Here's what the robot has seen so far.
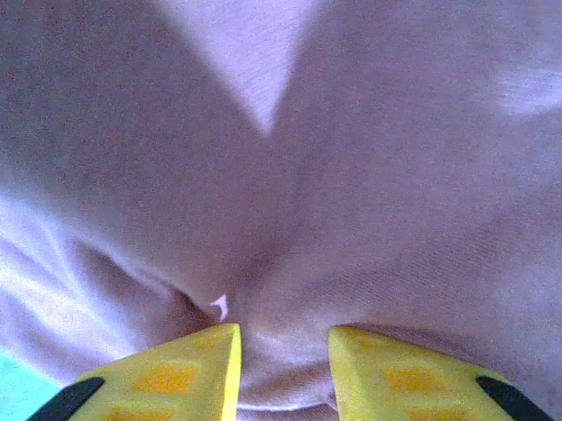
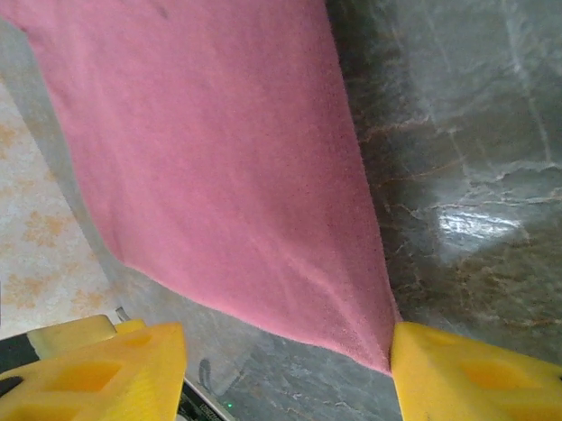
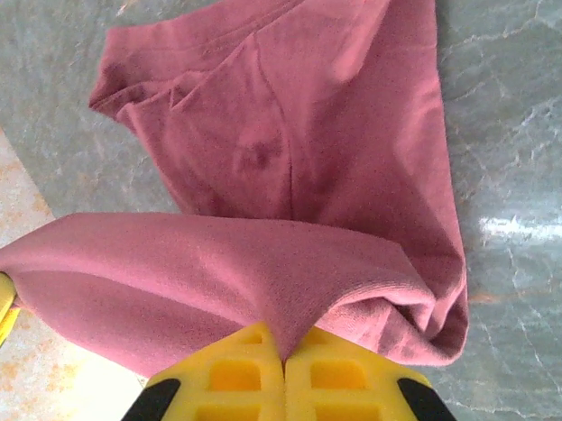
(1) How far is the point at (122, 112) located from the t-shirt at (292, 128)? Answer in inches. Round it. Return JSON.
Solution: {"answer_in": 5}
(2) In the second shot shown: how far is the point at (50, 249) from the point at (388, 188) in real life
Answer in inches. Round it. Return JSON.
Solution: {"answer_in": 23}
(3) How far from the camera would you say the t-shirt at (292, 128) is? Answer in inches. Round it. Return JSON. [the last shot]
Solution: {"answer_in": 7}
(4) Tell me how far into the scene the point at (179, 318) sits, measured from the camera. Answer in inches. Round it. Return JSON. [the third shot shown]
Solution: {"answer_in": 5}
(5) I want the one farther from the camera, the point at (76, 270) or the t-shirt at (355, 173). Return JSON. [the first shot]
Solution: {"answer": "point at (76, 270)"}
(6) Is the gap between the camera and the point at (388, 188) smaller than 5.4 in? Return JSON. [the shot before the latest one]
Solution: {"answer": true}
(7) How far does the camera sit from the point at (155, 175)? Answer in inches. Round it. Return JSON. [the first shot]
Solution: {"answer_in": 3}
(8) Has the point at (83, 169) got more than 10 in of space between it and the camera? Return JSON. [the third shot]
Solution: {"answer": true}
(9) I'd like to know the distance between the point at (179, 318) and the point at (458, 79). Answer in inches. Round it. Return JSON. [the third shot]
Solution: {"answer_in": 6}
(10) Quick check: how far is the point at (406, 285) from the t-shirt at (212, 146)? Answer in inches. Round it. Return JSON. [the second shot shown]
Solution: {"answer_in": 3}
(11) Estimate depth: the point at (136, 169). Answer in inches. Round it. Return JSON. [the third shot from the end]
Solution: {"answer_in": 3}
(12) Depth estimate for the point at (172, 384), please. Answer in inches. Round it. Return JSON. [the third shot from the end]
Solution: {"answer_in": 3}
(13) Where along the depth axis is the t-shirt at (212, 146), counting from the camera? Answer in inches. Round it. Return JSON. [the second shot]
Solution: {"answer_in": 5}
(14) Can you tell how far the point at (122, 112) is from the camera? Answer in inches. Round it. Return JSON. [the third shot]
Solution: {"answer_in": 10}
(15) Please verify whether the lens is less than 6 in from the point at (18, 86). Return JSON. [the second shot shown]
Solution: {"answer": false}
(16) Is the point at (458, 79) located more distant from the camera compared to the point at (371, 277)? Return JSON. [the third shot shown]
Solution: {"answer": true}
